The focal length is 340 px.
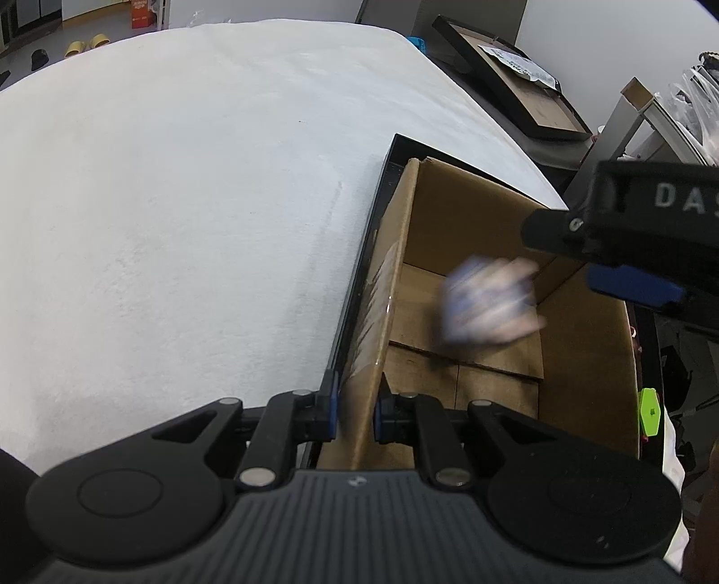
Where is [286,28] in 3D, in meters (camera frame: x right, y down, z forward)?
(-0.114, -0.454, 0.417)

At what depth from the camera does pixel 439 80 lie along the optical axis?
45.3cm

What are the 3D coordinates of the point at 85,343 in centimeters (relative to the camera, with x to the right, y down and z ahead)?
(-17.2, 2.8, 16.1)

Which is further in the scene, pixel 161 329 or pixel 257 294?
pixel 257 294

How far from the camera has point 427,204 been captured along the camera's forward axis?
197 millimetres

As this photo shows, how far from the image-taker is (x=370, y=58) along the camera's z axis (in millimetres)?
428

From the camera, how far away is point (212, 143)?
0.854 ft

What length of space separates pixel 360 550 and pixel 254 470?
0.03 metres

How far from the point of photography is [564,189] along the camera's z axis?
0.63 m

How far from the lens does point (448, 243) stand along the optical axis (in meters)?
0.22

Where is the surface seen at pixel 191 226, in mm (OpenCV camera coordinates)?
(-119, -53, 219)

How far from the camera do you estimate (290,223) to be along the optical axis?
0.24 m

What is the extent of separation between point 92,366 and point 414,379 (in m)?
0.20

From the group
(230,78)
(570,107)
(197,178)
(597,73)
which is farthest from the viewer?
(570,107)

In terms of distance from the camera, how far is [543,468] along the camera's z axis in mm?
56

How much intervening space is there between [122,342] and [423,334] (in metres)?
0.20

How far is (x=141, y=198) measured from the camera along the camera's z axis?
0.709 ft

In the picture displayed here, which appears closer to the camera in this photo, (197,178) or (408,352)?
(408,352)

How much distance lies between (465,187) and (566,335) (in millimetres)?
124

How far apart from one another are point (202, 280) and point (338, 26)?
0.56m

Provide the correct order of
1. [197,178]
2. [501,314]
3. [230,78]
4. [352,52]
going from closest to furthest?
[501,314]
[197,178]
[230,78]
[352,52]

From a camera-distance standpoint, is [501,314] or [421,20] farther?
[421,20]

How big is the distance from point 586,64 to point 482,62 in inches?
16.64
